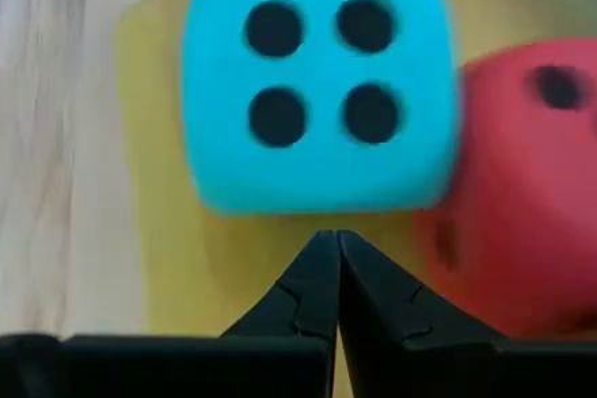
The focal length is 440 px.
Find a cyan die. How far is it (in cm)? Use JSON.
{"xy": [322, 113], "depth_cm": 12.1}
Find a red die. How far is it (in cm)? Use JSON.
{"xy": [584, 211], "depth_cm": 10.5}
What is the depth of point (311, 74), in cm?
12.2
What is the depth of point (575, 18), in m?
0.247
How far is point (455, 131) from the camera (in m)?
0.122
